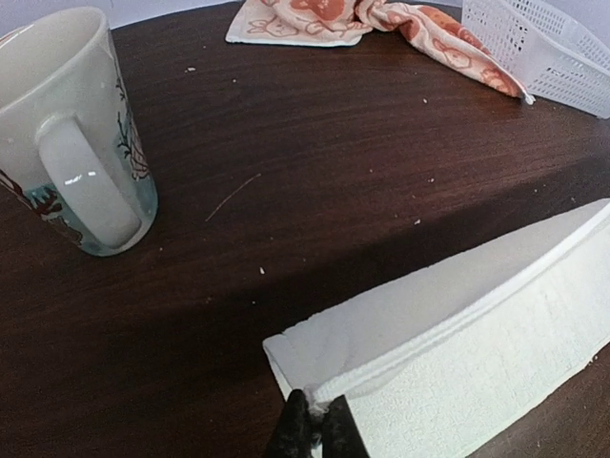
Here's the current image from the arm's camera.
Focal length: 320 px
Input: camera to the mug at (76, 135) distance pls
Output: approx. 8.6 centimetres
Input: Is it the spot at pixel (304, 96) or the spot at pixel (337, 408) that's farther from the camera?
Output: the spot at pixel (304, 96)
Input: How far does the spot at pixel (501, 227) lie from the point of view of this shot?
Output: approx. 24.6 centimetres
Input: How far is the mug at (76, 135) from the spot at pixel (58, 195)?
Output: approx. 5.6 centimetres
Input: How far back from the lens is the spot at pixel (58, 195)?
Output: approx. 12.1 centimetres
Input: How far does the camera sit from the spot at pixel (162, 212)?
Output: approx. 21.3 centimetres
